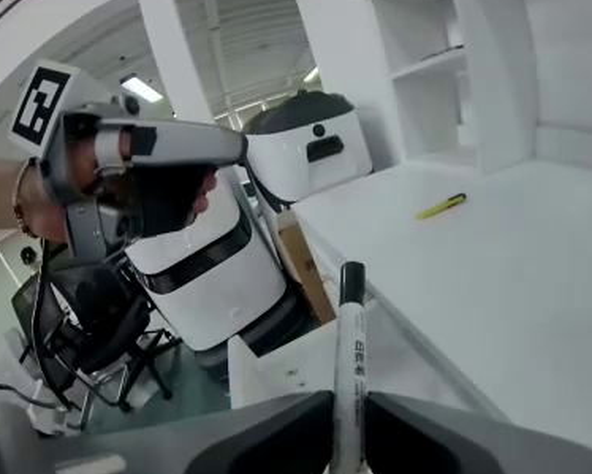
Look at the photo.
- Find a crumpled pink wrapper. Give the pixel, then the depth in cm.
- no crumpled pink wrapper in view
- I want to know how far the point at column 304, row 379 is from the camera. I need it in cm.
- 27.5 centimetres
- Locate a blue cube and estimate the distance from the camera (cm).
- blue cube not found
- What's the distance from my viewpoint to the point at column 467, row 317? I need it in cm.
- 14.9 centimetres
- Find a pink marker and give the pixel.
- not in view
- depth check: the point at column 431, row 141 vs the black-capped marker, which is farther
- the point at column 431, row 141
